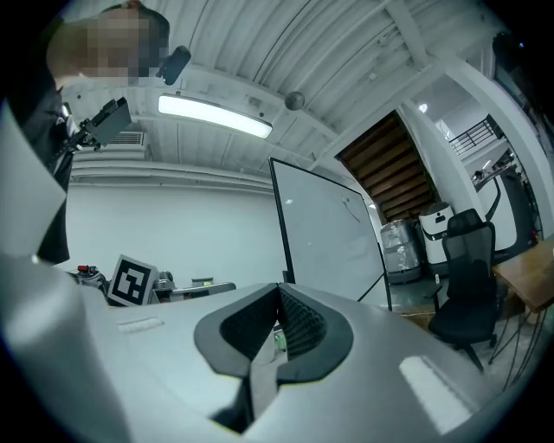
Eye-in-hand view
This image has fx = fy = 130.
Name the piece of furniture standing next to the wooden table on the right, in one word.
Chair
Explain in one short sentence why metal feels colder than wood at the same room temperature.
Metal conducts heat away from your skin faster than wood does.
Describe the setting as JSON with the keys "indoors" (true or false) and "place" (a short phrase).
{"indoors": true, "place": "workshop or office space"}
How far is pixel 325,126 from me, looking through this camera?
Around 1.46 m.
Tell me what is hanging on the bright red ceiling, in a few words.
The ceiling is white, with a light.
